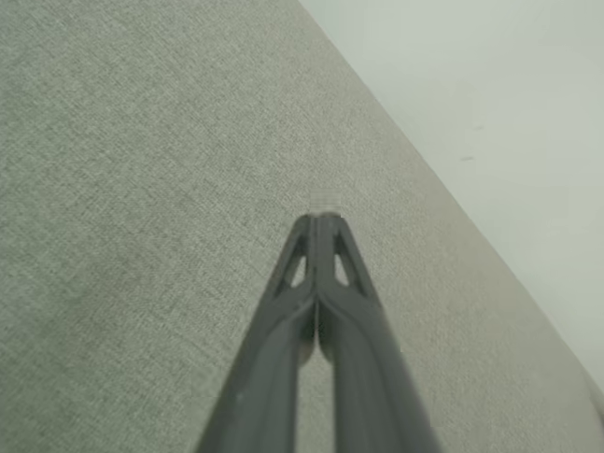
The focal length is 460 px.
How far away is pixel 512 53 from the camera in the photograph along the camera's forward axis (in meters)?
0.56

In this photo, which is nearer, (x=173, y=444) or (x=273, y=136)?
(x=173, y=444)

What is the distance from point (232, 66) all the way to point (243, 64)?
0.01 m

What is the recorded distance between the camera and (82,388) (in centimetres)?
15.5

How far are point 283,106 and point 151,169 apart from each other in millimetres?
149

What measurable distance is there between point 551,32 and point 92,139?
22.05 inches

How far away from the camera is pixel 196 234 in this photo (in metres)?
0.21

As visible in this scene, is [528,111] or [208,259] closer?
[208,259]

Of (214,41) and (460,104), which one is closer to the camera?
(214,41)

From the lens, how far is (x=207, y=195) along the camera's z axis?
0.23 m

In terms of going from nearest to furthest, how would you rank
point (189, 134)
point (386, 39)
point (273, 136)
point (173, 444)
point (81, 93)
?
point (173, 444)
point (81, 93)
point (189, 134)
point (273, 136)
point (386, 39)

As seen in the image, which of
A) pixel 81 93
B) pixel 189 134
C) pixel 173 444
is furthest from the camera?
pixel 189 134

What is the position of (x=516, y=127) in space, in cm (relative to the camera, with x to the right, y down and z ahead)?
(29.5, -13.6, 61.1)

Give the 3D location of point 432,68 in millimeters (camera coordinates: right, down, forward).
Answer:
(172, -208, 588)

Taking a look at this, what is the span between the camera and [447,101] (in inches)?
23.94

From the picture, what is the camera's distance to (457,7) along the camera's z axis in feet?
1.78

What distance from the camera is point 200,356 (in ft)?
0.62

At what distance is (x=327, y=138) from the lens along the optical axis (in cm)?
35.5

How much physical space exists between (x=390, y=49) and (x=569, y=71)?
22.8 cm

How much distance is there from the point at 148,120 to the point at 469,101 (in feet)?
1.64

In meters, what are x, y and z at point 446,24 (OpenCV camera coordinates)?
(0.181, -0.253, 0.556)

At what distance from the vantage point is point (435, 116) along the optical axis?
0.62 metres

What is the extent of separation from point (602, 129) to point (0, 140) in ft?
2.21
